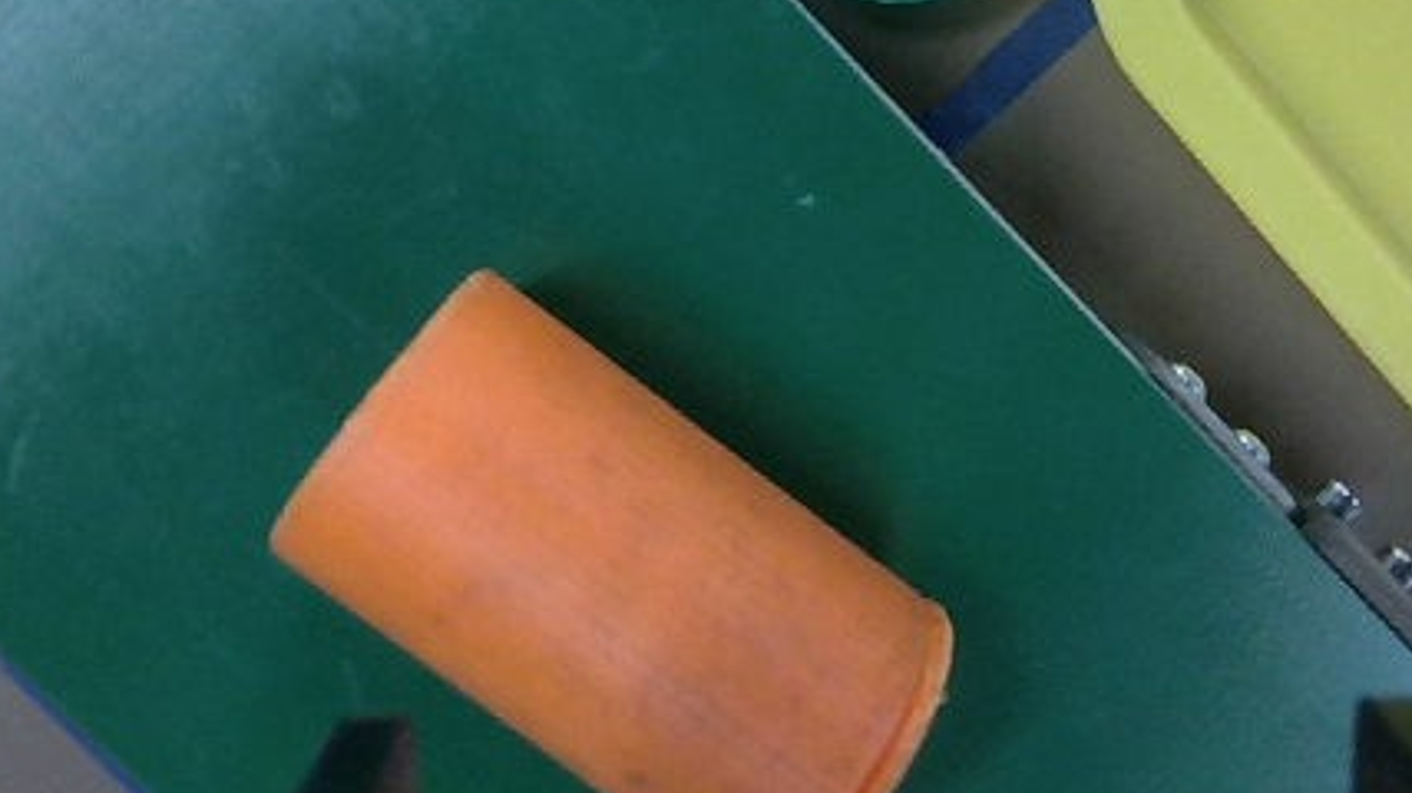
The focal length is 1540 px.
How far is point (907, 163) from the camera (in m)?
0.221
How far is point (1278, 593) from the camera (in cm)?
22.8
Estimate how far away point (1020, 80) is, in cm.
29.0
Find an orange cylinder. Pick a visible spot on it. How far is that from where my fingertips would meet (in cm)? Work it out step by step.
Where the fingertips would meet: pixel (873, 741), depth ≈ 16.0 cm
Orange cylinder: pixel (514, 510), depth ≈ 18.7 cm
Ahead = object depth - fingertip depth = 18.7 - 16.0 = 2.7 cm
Right of the fingertips ≈ -4.2 cm
Down from the fingertips ≈ -1.9 cm
Straight-line distance = sqrt(ahead^2 + right^2 + down^2) = sqrt(2.7^2 + (-4.2)^2 + (-1.9)^2) = 5.3 cm
